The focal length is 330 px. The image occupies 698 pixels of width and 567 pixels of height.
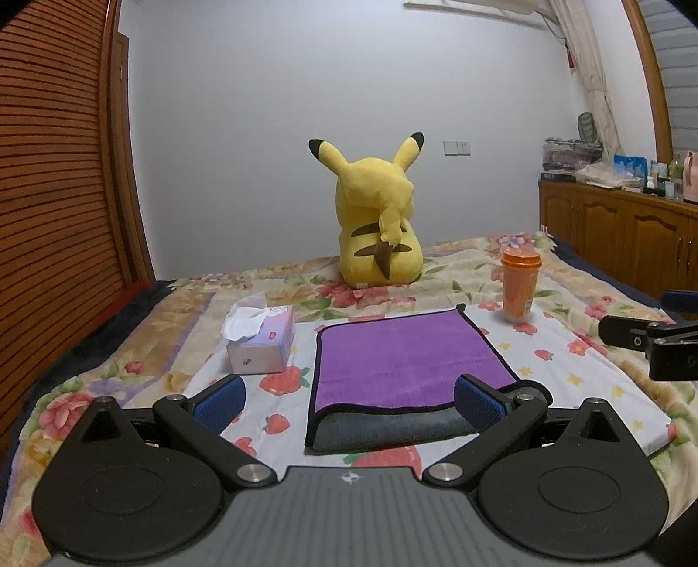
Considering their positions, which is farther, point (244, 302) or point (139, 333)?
point (139, 333)

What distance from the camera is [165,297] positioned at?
2.840ft

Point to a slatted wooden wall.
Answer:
(53, 175)

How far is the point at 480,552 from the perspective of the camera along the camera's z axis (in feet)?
0.120

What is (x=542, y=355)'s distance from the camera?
469 mm

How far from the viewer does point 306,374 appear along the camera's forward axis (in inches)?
19.67

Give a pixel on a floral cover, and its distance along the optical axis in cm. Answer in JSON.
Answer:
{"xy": [175, 314], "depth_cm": 76.3}

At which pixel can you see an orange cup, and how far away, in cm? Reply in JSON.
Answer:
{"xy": [519, 284], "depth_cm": 55.1}

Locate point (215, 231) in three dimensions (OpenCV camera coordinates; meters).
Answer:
(-0.818, -0.422, 1.796)

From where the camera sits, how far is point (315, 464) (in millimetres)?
326

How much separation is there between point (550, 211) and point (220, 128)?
82.19 inches

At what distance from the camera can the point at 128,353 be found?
0.572 meters

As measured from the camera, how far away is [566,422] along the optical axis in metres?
0.080

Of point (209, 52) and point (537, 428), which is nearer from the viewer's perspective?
point (537, 428)

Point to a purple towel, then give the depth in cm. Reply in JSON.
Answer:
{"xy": [406, 362], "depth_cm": 50.0}

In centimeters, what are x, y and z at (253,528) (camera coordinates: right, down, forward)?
(-1.7, 3.8, 4.3)

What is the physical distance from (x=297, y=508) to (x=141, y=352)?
2.291 ft

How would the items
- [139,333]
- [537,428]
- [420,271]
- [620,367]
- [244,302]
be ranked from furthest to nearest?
[420,271], [139,333], [244,302], [620,367], [537,428]

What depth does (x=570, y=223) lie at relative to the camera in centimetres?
157.6

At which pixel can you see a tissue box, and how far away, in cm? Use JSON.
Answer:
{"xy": [262, 338], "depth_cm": 50.1}

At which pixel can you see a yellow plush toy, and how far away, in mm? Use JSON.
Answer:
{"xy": [378, 223], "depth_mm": 853}

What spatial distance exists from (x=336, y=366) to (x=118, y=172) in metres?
0.896

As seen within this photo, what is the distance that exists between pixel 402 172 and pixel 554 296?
0.546 meters
